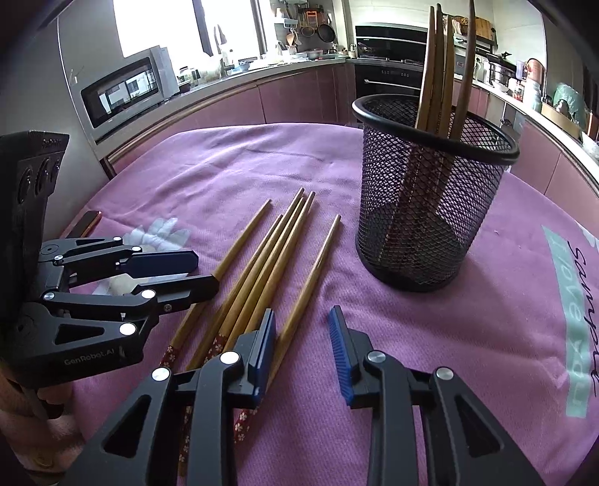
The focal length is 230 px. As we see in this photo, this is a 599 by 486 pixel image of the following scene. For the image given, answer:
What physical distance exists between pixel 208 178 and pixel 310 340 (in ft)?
0.730

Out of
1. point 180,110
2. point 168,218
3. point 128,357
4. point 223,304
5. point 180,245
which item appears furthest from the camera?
point 180,110

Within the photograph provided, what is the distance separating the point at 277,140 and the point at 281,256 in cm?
19.8

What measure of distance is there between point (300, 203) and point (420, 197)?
11.7 centimetres

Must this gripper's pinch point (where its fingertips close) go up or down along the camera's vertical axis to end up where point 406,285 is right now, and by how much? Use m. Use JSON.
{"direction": "up", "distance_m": 0.021}

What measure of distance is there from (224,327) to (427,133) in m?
0.136

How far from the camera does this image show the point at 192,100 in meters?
0.552

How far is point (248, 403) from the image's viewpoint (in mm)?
61

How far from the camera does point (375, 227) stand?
12.2 centimetres

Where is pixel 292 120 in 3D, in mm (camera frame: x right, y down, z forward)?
(-47, -790, 1148)

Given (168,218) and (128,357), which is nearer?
(128,357)

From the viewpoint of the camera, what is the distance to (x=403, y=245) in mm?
112

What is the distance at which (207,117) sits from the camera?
2.088 ft

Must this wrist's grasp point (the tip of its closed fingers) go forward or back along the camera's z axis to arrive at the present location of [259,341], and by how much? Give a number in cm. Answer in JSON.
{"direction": "back", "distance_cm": 4.1}

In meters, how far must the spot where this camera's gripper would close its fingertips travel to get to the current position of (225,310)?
0.048

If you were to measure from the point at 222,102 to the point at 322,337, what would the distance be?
34.51 inches

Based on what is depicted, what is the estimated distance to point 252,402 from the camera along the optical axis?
0.061 metres

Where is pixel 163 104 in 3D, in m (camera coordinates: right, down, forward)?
(-0.439, -0.492, 0.508)

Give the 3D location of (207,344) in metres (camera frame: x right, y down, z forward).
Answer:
(-0.055, 0.050, 0.119)

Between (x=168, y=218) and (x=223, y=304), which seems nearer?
(x=223, y=304)

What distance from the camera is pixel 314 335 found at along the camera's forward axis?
120mm

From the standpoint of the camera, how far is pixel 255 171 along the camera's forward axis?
237 millimetres

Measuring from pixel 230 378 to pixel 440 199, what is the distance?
105 millimetres

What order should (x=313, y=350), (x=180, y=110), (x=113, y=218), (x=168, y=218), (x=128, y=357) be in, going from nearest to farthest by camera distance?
(x=128, y=357) < (x=313, y=350) < (x=168, y=218) < (x=113, y=218) < (x=180, y=110)

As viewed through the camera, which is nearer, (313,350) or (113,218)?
(313,350)

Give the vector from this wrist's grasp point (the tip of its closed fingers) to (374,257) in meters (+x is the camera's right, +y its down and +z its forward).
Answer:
(0.044, -0.037, 0.005)

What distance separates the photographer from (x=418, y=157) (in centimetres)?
7.3
